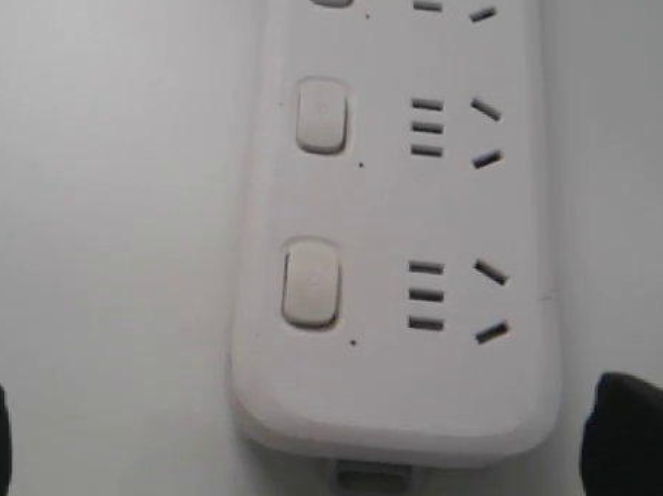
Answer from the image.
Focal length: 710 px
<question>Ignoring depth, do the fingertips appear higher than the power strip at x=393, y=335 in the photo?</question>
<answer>No</answer>
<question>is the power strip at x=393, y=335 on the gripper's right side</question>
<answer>Yes</answer>
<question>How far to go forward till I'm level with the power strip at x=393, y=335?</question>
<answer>Approx. 0.031 meters</answer>
